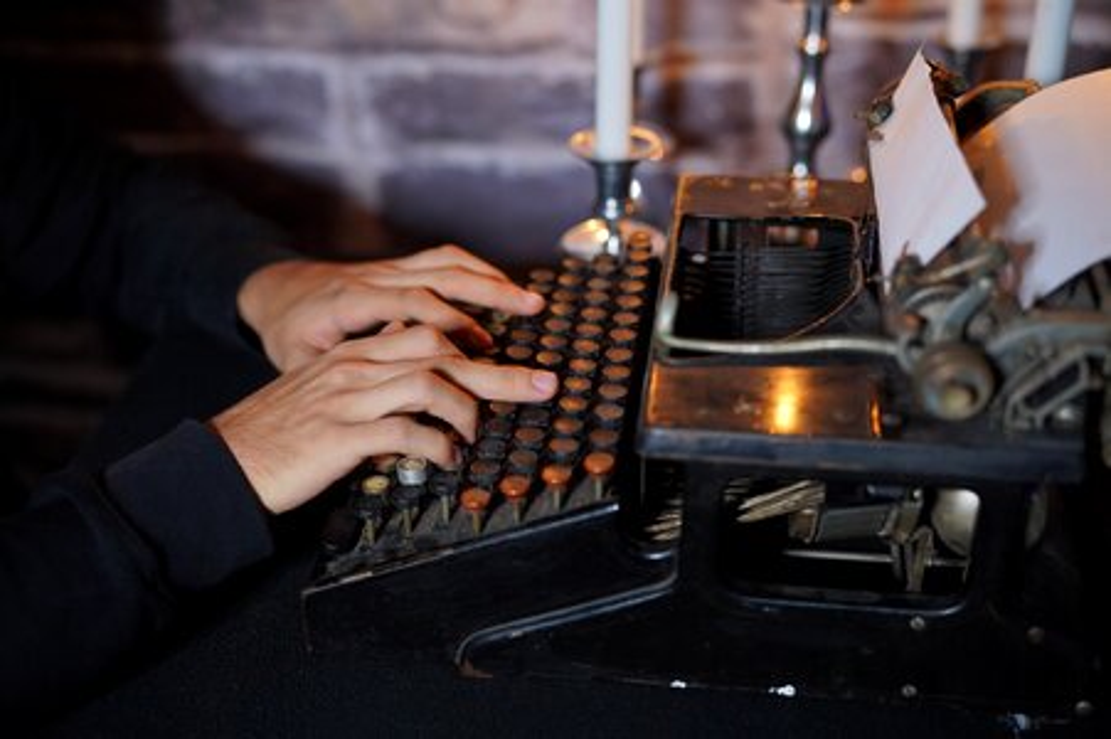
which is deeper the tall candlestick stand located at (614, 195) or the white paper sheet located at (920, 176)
the tall candlestick stand
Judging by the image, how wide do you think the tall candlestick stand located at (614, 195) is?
roughly 8.2 cm
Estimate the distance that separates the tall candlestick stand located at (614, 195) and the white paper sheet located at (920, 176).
roughly 30.5 cm
